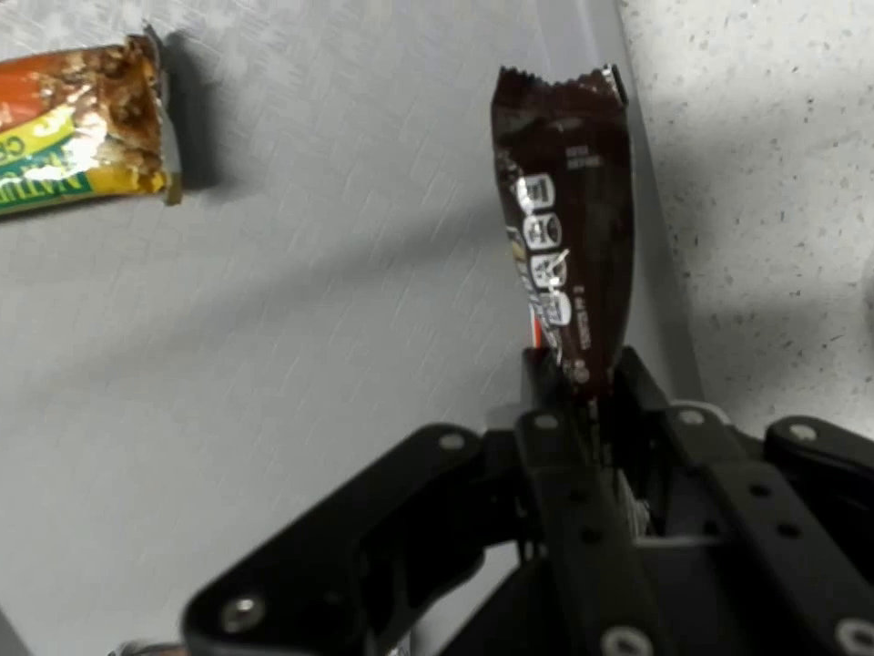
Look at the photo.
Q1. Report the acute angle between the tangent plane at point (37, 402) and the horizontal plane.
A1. 1°

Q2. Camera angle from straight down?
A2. 20°

